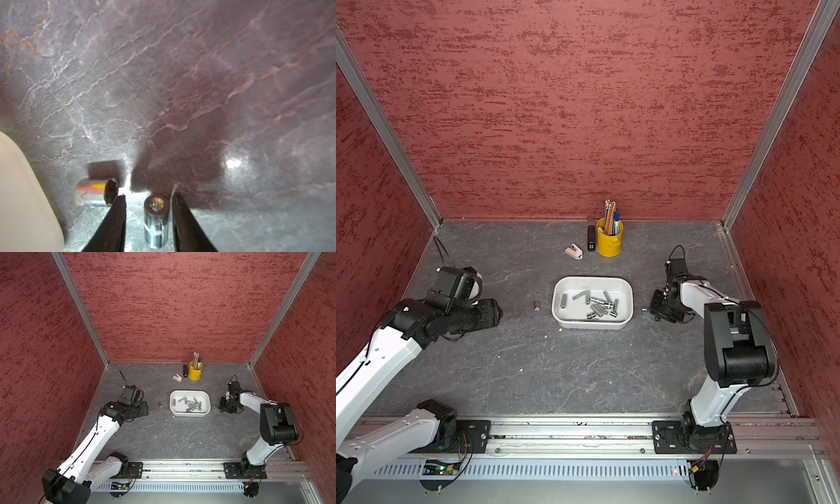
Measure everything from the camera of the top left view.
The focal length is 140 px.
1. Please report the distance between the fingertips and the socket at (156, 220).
around 0.012 m
